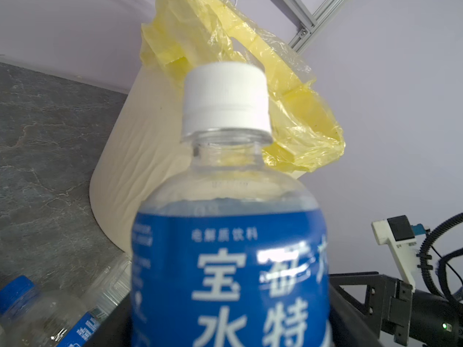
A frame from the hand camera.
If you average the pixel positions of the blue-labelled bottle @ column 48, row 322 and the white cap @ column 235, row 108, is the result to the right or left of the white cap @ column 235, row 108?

left

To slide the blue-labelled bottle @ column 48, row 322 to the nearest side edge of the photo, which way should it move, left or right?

left

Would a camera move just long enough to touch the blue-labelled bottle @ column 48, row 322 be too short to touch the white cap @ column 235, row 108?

no

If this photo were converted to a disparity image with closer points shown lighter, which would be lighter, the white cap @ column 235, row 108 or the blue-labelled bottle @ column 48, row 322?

the white cap

